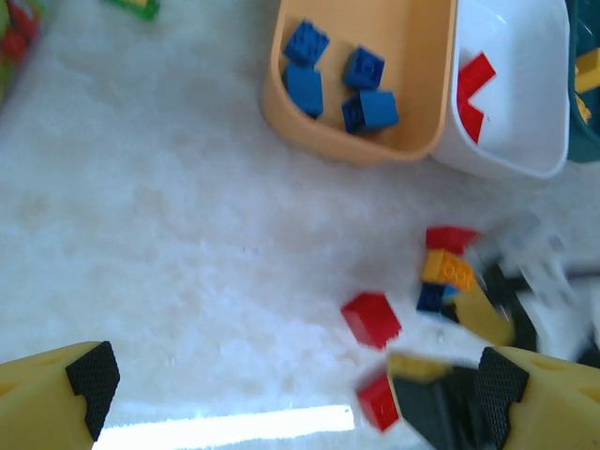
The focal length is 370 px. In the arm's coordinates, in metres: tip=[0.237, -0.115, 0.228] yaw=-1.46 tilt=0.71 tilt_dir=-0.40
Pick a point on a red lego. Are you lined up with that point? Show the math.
Red lego: at (369, 316)
Spot straight below the gripper: (189, 308)
Offset right in the image: about 0.145 m
Offset up in the image: about -0.007 m
Image right, in the arm's axes = (cos(yaw), sin(yaw)) = (cos(-1.46), sin(-1.46)) = (0.111, -0.994)
Image up, in the arm's axes = (-sin(yaw), cos(yaw)) = (0.994, 0.111)
Move = offset right * image right + offset up * image up = 0.145 * (0.111, -0.994) + (-0.007) * (0.994, 0.111) = (0.009, -0.145) m
Target = tip + move = (0.237, -0.115) + (0.009, -0.145) = (0.246, -0.260) m
Distance to move = sqrt(0.009^2 + (-0.145)^2) = 0.145 m
Lined up (within 0.02 m)? 0.145 >= 0.02, so no
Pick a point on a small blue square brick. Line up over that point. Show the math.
Small blue square brick: at (363, 74)
Spot straight below the gripper: (189, 308)
Offset right in the image: about 0.146 m
Offset up in the image: about 0.216 m
Image right, in the arm's axes = (cos(yaw), sin(yaw)) = (cos(-1.46), sin(-1.46)) = (0.111, -0.994)
Image up, in the arm's axes = (-sin(yaw), cos(yaw)) = (0.994, 0.111)
Move = offset right * image right + offset up * image up = 0.146 * (0.111, -0.994) + 0.216 * (0.994, 0.111) = (0.231, -0.121) m
Target = tip + move = (0.237, -0.115) + (0.231, -0.121) = (0.468, -0.236) m
Distance to move = sqrt(0.231^2 + (-0.121)^2) = 0.261 m
Lined up to begin with (within 0.02 m)? 0.261 >= 0.02, so no
